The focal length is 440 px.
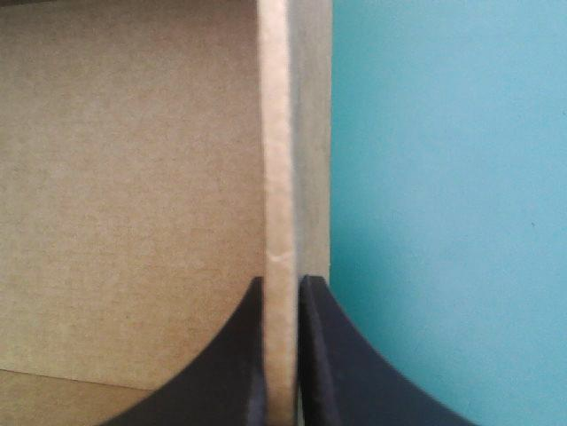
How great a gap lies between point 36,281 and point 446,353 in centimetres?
24.5

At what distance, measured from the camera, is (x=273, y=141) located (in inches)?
3.19

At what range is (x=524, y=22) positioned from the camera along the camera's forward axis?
0.367 metres

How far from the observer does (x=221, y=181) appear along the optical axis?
0.628 feet

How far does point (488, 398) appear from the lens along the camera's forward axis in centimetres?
27.2

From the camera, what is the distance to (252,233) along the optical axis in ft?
0.622

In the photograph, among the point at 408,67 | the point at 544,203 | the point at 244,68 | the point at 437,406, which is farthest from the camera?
the point at 408,67

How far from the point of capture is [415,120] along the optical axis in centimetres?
36.1

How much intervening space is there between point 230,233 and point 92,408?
93 mm

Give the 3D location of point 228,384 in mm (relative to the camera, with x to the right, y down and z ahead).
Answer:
(-9, 30, 70)

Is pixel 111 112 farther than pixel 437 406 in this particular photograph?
Yes

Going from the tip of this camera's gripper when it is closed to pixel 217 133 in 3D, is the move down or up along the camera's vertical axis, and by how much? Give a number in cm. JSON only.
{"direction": "up", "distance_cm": 5.8}

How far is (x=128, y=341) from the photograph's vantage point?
7.99 inches

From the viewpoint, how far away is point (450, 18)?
0.390 meters

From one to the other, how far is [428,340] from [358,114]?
190mm

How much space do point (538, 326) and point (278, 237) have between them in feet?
0.875

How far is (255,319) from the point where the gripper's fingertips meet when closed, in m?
0.031

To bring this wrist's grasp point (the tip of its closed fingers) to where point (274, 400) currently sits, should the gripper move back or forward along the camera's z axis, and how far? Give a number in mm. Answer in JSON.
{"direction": "back", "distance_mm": 39}

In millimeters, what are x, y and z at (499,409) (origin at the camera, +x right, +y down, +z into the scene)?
(132, 132, 268)

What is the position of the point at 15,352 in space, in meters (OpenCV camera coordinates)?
(-0.130, 0.078, 0.215)

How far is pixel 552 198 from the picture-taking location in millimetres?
308

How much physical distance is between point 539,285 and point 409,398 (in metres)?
0.269

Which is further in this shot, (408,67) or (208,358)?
(408,67)

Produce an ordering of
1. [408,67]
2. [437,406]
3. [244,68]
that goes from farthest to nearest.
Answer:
[408,67], [244,68], [437,406]

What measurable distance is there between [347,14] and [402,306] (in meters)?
0.278

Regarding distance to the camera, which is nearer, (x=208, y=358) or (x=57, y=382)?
(x=208, y=358)

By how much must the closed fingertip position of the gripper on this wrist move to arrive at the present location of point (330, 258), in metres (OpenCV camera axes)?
(0.036, 0.019, 0.213)
